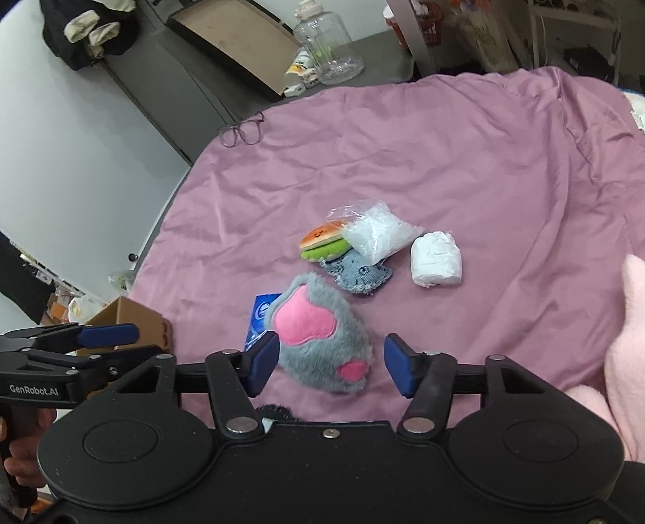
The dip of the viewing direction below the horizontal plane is 51 degrees.
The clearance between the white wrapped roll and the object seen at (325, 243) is 0.07 metres.
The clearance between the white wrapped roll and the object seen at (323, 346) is 0.06 metres.
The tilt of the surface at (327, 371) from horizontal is 59 degrees.
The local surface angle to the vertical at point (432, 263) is 84 degrees.
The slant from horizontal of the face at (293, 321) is 13 degrees.
